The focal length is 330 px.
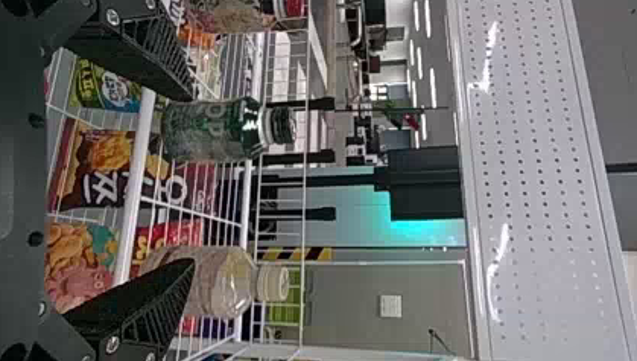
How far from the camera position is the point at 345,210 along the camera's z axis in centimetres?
219.7

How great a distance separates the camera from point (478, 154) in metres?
0.490

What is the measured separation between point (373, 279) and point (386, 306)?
0.177m

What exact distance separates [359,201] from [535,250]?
1.745 metres

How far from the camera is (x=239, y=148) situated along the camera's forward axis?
0.324 m

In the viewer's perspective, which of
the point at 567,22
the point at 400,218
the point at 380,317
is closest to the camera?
the point at 567,22

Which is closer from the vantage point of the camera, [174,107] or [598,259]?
[174,107]

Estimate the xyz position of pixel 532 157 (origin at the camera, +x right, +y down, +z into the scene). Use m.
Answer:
(0.314, -0.033, 0.476)

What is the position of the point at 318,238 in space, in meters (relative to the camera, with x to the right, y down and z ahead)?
(0.001, 0.382, 2.194)

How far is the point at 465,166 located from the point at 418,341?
5.758 feet

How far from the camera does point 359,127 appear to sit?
31.180 feet

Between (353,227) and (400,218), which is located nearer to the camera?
(400,218)

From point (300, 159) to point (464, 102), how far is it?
4.450 feet

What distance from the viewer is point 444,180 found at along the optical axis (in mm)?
1411

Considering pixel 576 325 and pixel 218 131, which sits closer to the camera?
pixel 218 131

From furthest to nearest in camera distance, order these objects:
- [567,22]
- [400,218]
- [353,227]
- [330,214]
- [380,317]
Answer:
[353,227]
[380,317]
[330,214]
[400,218]
[567,22]

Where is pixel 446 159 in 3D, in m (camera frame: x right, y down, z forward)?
(0.564, -0.094, 1.446)

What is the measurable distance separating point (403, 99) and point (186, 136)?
9.344 metres

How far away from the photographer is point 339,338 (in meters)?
2.017

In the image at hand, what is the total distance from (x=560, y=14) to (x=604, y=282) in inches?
16.14

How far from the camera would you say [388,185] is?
142.5cm

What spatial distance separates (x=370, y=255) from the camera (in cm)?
211.6

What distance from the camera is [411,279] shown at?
2004 millimetres
